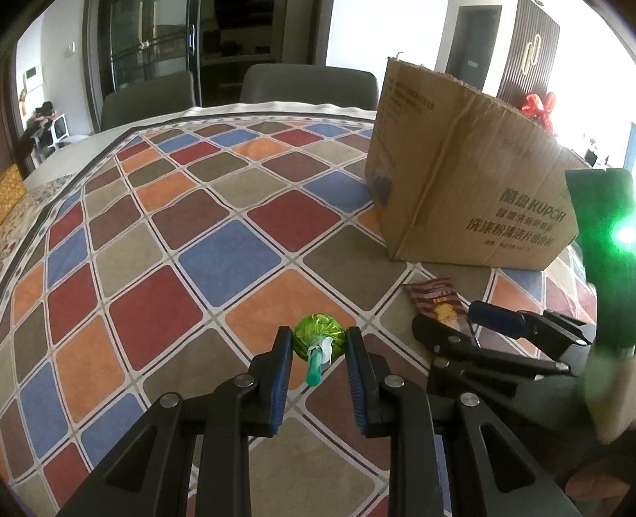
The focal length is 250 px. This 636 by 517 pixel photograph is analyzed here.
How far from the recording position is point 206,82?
7.822 ft

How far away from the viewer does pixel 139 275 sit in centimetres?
17.1

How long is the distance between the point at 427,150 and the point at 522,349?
183 mm

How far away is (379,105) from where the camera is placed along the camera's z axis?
22.3 centimetres

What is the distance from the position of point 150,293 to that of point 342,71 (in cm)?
68.0

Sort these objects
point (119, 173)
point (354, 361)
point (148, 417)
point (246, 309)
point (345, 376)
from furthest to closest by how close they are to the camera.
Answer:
point (119, 173) > point (246, 309) > point (345, 376) > point (354, 361) > point (148, 417)

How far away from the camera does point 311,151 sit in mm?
338

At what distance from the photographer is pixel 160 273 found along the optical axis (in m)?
0.175

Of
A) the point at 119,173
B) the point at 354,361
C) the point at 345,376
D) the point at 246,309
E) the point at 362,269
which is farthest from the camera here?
the point at 119,173

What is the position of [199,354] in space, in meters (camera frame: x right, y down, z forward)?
(-0.075, 0.060, 0.138)

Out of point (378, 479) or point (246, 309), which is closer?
point (378, 479)

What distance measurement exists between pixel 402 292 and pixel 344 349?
9.6 cm

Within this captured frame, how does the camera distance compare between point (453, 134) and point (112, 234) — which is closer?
point (453, 134)

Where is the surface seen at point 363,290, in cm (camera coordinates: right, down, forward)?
(3.4, 2.4, 18.4)

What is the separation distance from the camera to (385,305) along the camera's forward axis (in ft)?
0.579

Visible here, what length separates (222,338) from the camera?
14.7 centimetres

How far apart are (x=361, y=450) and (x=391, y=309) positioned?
0.328ft

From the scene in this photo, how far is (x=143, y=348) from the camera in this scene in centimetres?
13.3

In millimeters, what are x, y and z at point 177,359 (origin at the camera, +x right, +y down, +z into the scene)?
(-90, 63, 133)

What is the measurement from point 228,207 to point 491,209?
23.5 cm

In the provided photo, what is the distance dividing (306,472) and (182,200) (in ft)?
0.877

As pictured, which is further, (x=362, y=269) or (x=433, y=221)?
(x=362, y=269)

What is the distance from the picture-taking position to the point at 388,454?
10.7 centimetres
